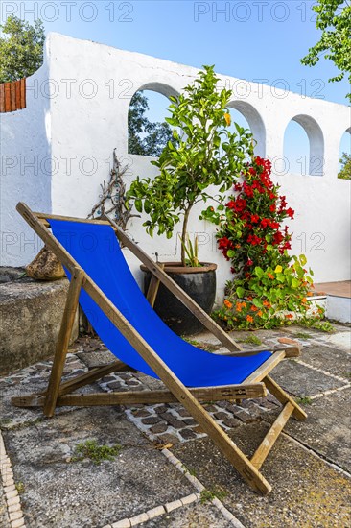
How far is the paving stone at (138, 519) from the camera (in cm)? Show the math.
Edge pixels: (130, 523), (147, 515)
True size ≈ 6.8 cm
Apparent size = √((147 - 130)² + (523 - 515)²) = 19 px
Focal length ≈ 400 px
Depth = focal length × true size / apparent size = 400 × 6.8 / 19 = 143.2 cm
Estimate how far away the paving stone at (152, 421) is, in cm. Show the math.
Edge pixels: (141, 421), (159, 420)
True size ≈ 10.0 cm
Apparent size = √((159 - 141)² + (421 - 420)²) = 18 px
Depth = focal length × true size / apparent size = 400 × 10.0 / 18 = 222.2 cm
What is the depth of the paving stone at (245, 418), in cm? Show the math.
Edge pixels: (234, 415), (254, 419)
True size ≈ 11.5 cm
Apparent size = √((254 - 234)² + (419 - 415)²) = 20 px
Depth = focal length × true size / apparent size = 400 × 11.5 / 20 = 230.0 cm
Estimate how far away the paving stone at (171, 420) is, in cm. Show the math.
Edge pixels: (161, 413), (182, 427)
True size ≈ 13.7 cm
Apparent size = √((182 - 161)² + (427 - 413)²) = 25 px
Depth = focal length × true size / apparent size = 400 × 13.7 / 25 = 219.2 cm
